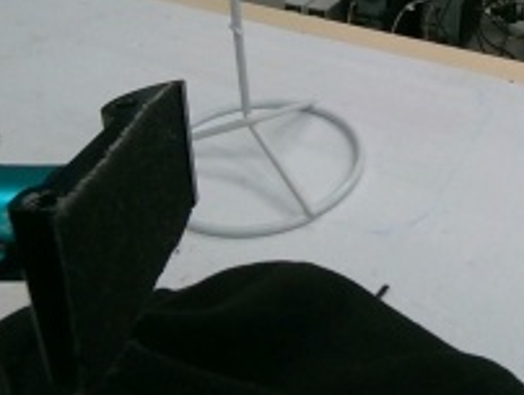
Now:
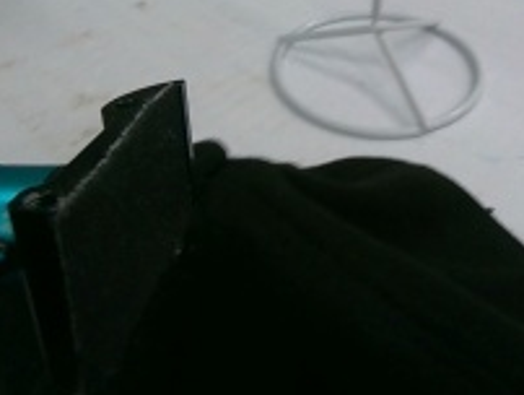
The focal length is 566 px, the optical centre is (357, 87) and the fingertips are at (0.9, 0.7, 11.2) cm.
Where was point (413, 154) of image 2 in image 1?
[302, 245]
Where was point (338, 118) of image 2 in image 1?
[220, 221]
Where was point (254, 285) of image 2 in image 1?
out of view
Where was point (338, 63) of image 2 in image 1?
[216, 163]
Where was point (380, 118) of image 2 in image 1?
[264, 212]
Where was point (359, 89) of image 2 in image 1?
[240, 186]
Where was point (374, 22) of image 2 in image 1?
[246, 114]
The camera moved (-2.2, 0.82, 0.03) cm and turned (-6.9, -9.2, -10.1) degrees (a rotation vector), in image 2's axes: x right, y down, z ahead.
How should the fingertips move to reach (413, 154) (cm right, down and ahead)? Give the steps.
Match in image 1: (302, 245)
Lens distortion: small
Without the rotation = (302, 245) rotated by (6.9, 9.2, 10.1) degrees = (373, 169)
Disparity in x = 373 - 413 = -40 px
Pixels from centre = 373 - 357 = 16 px
Depth = (focal length * move right - pixels from centre * move ahead) / disparity = (566 * (-2.2) - 16 * 0.03) / (-40) = (-1245.2 - 0.48) / (-40) = -1245.68 / (-40) = 31.1 cm
Right of the camera = (x - centre x) * depth / focal length = (413 - 357) * 31.1 / 566 = 3.1 cm
Down from the camera = (y - centre y) * depth / focal length = (154 - 87) * 31.1 / 566 = 3.7 cm
From the fingertips = (right, down, depth) - fingertips = (3.1, 3.7, 31.1) - (0.9, 0.7, 11.2) = (2.2, 3.0, 19.9) cm
If I closed now, would that point be between the fingertips? no
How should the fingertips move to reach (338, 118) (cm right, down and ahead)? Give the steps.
Match in image 1: (220, 221)
Lens distortion: small
Without the rotation = (220, 221) rotated by (6.9, 9.2, 10.1) degrees = (300, 131)
Disparity in x = 300 - 338 = -38 px
Pixels from centre = 300 - 357 = -57 px
Depth = (focal length * move right - pixels from centre * move ahead) / disparity = (566 * (-2.2) - (-57) * 0.03) / (-38) = (-1245.2 - (-1.71)) / (-38) = -1243.49 / (-38) = 32.7 cm
Right of the camera = (x - centre x) * depth / focal length = (338 - 357) * 32.7 / 566 = -1.1 cm
Down from the camera = (y - centre y) * depth / focal length = (118 - 87) * 32.7 / 566 = 1.8 cm
From the fingertips = (right, down, depth) - fingertips = (-1.1, 1.8, 32.7) - (0.9, 0.7, 11.2) = (-2.0, 1.1, 21.5) cm
If I closed now, would that point be between the fingertips? no
